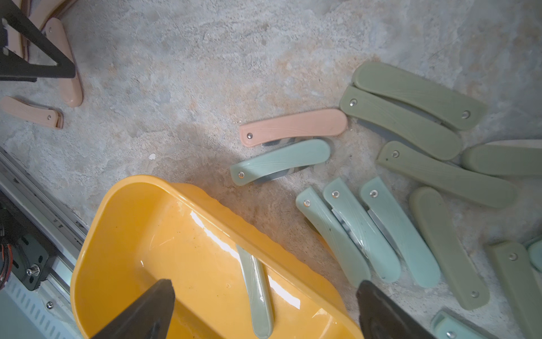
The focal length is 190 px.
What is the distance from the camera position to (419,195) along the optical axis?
0.159 meters

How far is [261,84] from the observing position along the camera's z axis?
0.195 meters

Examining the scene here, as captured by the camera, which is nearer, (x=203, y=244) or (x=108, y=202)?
(x=108, y=202)

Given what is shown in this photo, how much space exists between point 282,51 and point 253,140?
8.7cm

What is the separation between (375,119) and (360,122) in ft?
0.038

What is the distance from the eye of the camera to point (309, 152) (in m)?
0.177

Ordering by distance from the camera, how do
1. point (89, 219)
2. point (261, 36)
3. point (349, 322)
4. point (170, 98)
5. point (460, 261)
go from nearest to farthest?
1. point (349, 322)
2. point (460, 261)
3. point (261, 36)
4. point (170, 98)
5. point (89, 219)

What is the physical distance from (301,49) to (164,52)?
156 millimetres

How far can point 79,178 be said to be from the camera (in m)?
0.257

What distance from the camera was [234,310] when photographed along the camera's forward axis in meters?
0.206

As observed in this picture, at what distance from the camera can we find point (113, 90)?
236mm

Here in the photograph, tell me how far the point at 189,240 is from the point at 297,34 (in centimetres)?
22.9

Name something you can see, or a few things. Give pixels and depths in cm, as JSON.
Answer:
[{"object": "yellow box", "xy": [131, 234], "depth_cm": 20.3}]

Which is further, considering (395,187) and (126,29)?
(126,29)

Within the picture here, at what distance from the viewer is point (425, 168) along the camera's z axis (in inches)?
6.31

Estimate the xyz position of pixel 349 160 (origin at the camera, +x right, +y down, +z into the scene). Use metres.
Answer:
(0.081, -0.015, 0.178)

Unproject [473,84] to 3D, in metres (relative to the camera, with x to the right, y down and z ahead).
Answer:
(0.172, -0.071, 0.155)

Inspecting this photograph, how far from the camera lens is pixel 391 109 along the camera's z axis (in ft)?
0.534
